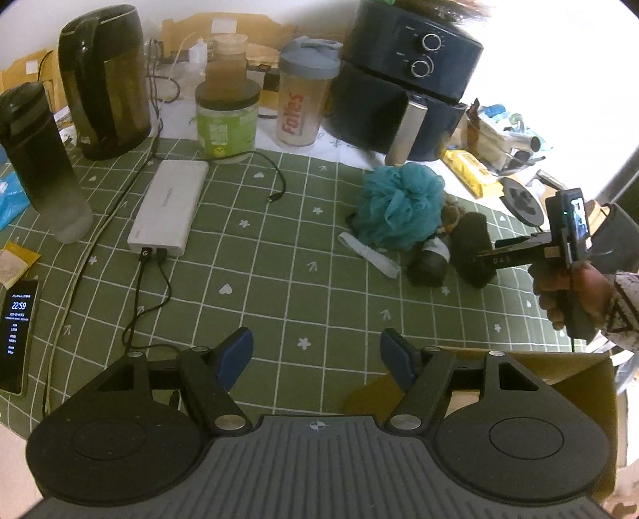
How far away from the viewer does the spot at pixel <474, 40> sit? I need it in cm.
It's about 35.9 cm away.
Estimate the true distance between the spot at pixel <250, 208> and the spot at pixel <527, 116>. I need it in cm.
Around 92.9 cm.
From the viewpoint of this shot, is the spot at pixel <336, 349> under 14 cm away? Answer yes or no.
No.
